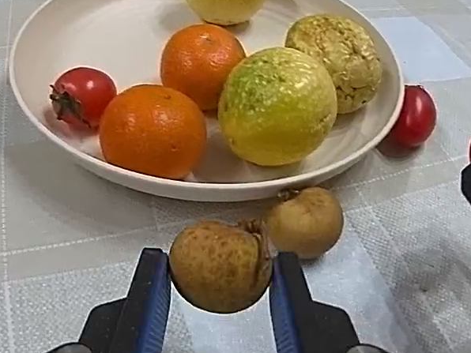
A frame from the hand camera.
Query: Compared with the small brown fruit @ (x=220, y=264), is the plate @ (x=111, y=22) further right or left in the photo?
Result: Left.
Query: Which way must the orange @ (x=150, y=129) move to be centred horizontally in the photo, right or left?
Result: Right.
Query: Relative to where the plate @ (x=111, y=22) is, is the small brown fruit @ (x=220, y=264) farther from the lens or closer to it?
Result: Closer.
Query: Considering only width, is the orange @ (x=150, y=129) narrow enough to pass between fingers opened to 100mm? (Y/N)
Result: Y.
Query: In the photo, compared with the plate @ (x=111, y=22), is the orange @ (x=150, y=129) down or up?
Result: Down.
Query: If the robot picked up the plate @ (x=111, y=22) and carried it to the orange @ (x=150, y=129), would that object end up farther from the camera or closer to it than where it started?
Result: Closer.
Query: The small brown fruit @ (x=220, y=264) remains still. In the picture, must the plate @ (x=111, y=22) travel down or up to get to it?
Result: Down.
